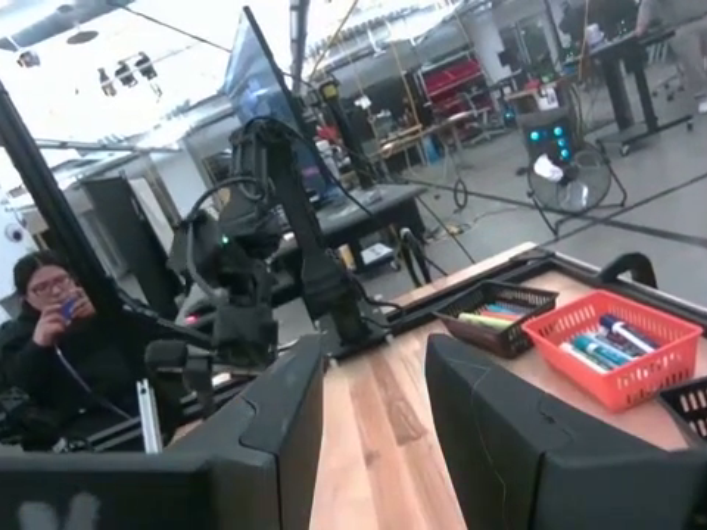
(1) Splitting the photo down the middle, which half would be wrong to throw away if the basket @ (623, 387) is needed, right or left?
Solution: right
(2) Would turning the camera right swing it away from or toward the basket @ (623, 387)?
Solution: toward
